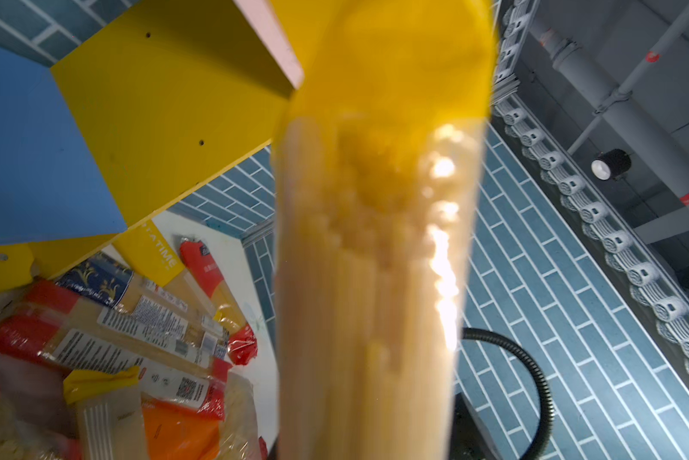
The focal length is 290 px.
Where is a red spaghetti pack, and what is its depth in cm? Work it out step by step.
Pixel: (218, 301)
Endpoints: (185, 239), (249, 360)
Size in the image = sqrt((249 - 185)**2 + (360 - 239)**2) = 137 px
Actual size ~ 28.2 cm
Depth = focal length * actual size / size in the image = 290 * 28.2 / 137 = 59.7 cm
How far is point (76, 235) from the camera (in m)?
0.291
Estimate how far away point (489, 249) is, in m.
0.760
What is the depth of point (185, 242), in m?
0.619
